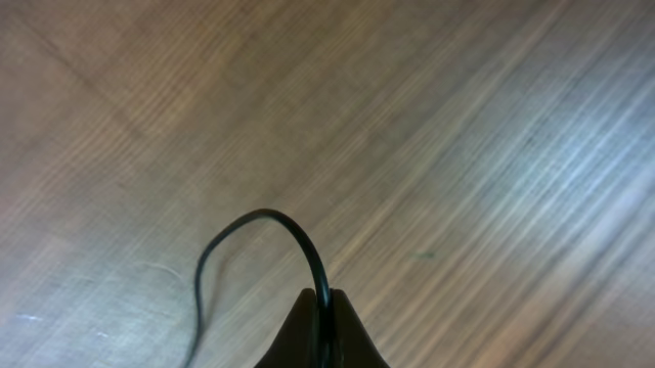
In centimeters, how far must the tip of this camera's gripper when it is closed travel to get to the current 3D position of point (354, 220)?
10.0

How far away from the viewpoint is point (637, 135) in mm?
199

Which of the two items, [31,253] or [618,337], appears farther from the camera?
[618,337]

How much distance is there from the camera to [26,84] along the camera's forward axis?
181 millimetres

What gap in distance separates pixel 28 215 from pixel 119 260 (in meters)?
0.055

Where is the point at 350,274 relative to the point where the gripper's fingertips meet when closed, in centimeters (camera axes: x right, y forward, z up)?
(1.6, 9.9, -1.8)

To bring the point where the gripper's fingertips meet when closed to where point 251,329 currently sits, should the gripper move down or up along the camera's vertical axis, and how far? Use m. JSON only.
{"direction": "down", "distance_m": 0.050}

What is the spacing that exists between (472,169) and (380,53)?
8.6 cm

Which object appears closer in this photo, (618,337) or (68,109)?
(68,109)

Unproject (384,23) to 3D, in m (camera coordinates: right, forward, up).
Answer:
(0.034, 0.189, 0.092)

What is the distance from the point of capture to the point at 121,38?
0.182 m

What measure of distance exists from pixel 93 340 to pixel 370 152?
19.1cm

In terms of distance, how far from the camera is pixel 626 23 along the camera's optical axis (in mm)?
197

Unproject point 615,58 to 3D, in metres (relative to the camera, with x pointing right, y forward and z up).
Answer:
(0.175, 0.197, 0.075)

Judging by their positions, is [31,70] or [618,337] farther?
[618,337]

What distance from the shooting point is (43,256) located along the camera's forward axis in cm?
18.4

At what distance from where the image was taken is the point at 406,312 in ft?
0.644

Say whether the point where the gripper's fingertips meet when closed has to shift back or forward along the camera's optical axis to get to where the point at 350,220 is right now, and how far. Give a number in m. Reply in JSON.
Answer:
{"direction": "forward", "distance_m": 0.098}

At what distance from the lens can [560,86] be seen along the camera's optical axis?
196mm

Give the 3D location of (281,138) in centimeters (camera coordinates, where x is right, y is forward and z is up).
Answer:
(-2.4, 18.9, 2.5)

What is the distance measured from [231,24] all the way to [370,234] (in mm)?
143

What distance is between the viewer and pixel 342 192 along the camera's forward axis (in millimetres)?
192

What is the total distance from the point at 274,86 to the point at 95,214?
0.406 feet

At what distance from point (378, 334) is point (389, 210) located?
0.075 m

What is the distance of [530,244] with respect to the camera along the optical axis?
19.9cm
